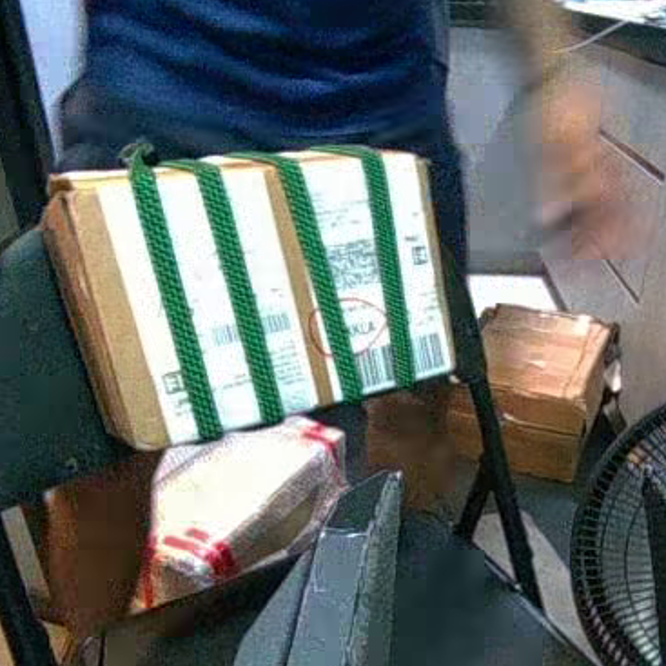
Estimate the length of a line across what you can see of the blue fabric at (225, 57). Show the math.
True size ≈ 29.2 cm
Opposite edges: (86, 57), (445, 57)
Size in pixels = 445 − 86 = 359 px
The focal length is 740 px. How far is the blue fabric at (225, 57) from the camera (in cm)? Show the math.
Depth = focal length × true size ÷ size in pixels = 740 × 29.2 ÷ 359 = 60.2 cm
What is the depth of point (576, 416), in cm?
123.5
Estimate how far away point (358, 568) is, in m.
0.085
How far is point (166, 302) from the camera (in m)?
0.419
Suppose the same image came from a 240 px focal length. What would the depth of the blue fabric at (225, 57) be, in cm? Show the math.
Depth = focal length × true size ÷ size in pixels = 240 × 29.2 ÷ 359 = 19.5 cm
